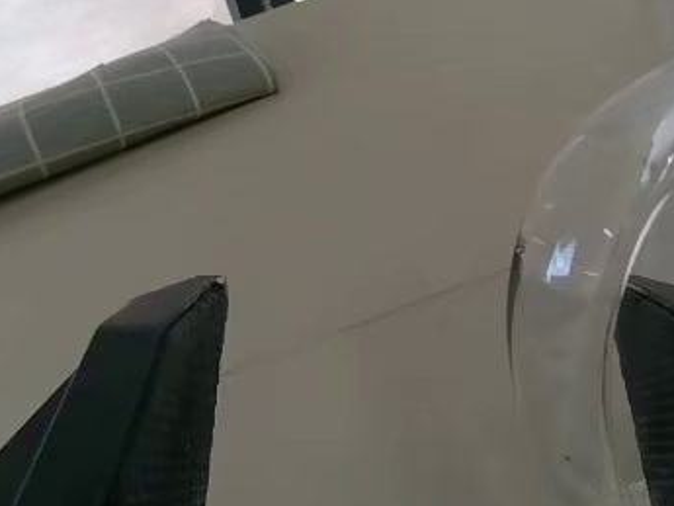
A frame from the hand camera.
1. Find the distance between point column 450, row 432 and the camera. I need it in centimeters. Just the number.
16.3
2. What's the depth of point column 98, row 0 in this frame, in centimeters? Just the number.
70.1
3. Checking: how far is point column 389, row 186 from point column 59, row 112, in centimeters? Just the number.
18.1
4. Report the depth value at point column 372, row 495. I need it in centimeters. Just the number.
15.5
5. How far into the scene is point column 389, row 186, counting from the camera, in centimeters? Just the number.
27.1
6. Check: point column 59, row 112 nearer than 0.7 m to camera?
Yes
